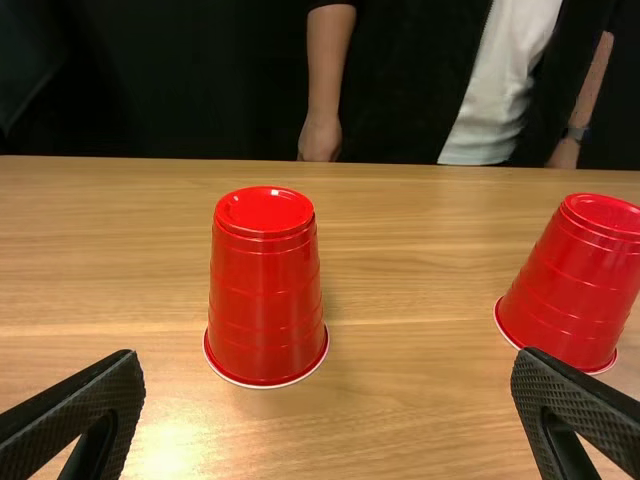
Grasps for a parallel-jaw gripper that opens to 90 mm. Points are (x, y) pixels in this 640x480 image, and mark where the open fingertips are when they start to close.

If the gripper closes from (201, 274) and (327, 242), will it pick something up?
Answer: Yes

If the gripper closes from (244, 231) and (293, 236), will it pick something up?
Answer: No

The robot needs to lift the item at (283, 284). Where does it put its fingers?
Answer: [[194, 258], [333, 257]]

